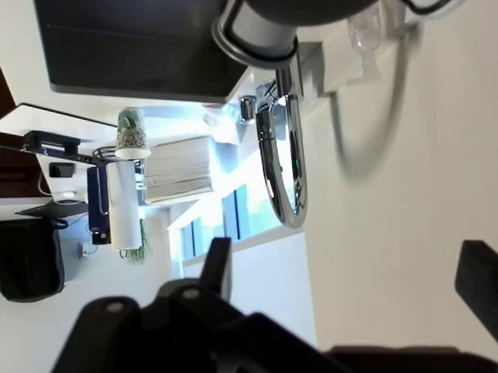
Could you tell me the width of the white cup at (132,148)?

6.7 cm.

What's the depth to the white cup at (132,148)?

101.9 cm.

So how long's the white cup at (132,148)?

12.6 cm.

